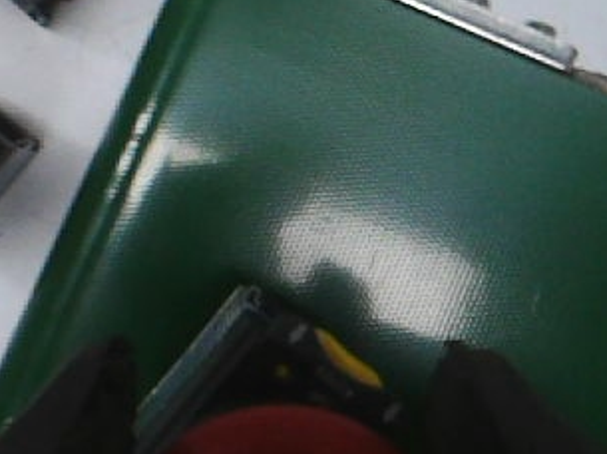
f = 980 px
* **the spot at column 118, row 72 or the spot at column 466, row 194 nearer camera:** spot at column 466, row 194
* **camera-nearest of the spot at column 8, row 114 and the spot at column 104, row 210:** spot at column 104, row 210
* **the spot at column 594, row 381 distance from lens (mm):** 194
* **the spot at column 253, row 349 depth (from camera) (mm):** 169
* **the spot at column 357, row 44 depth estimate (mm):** 190
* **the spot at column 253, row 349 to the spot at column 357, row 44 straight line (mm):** 63
